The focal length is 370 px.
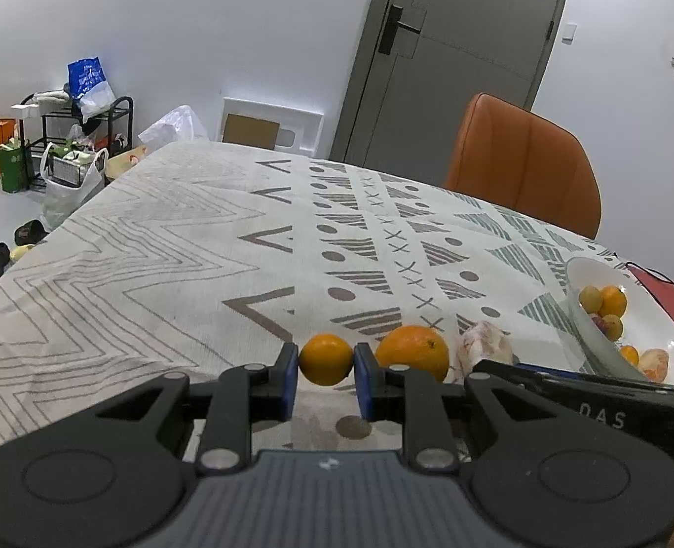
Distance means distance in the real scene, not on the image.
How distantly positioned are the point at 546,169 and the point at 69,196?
64.68 inches

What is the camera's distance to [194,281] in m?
0.218

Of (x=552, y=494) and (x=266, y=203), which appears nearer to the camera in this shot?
(x=552, y=494)

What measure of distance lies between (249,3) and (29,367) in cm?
161.3

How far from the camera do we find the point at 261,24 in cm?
127.0

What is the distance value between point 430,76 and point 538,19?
25.93 inches

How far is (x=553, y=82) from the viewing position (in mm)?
1304

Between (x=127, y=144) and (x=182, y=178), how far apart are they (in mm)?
1539

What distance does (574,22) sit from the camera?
109.4cm

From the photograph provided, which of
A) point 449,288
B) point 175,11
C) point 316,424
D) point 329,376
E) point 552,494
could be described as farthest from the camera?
point 175,11

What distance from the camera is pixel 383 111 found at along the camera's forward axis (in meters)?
1.519

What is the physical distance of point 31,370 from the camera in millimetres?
133

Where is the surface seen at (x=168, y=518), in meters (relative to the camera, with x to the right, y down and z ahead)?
(-0.025, 0.037, 0.042)

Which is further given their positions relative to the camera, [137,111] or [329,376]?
[137,111]

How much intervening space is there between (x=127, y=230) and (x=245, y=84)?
1.443 m

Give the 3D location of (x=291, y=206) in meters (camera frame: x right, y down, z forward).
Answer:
(-0.042, -0.062, 0.334)

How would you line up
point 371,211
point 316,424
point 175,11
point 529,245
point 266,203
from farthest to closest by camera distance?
point 175,11
point 529,245
point 371,211
point 266,203
point 316,424

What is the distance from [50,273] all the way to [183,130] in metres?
1.359

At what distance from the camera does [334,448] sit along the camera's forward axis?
0.522 feet

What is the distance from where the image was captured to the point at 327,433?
0.165 metres

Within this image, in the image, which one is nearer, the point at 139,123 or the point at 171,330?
the point at 171,330

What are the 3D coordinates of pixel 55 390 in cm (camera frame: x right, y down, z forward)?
(-13.5, 5.8, 13.1)

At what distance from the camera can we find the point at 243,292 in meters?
0.221
